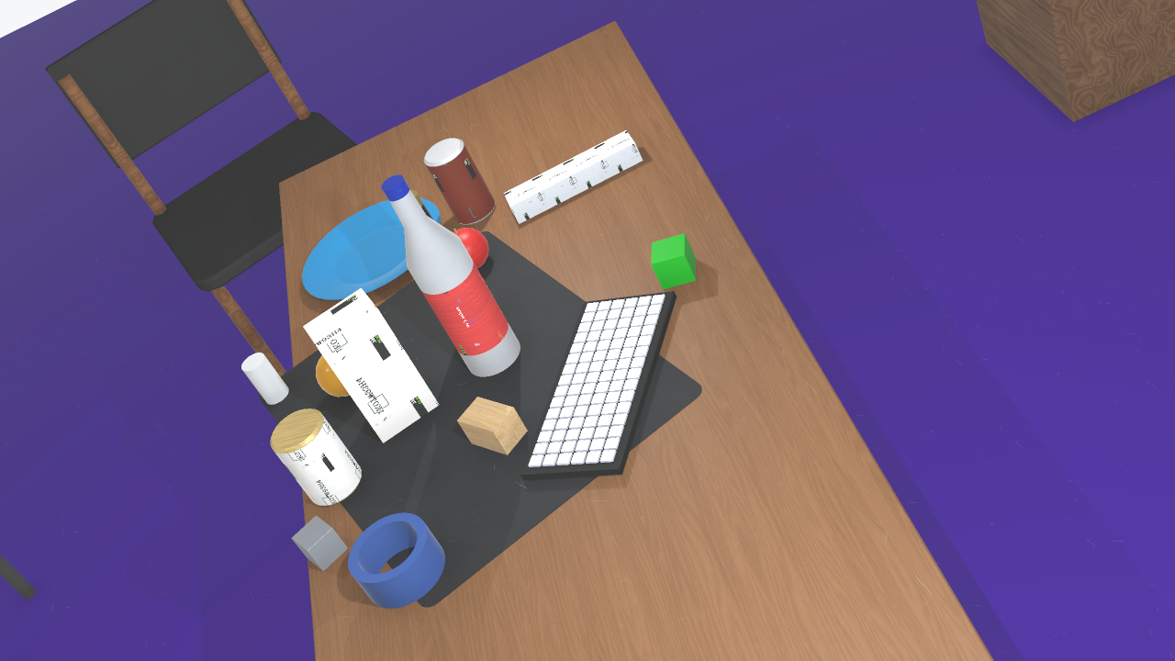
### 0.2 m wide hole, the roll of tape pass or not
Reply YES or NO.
YES

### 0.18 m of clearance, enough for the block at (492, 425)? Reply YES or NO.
YES

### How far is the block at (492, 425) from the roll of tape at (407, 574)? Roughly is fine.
The Euclidean distance from the block at (492, 425) to the roll of tape at (407, 574) measures 0.2 m.

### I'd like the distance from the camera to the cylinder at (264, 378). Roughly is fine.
From the lens, the cylinder at (264, 378) is about 2.0 m away.

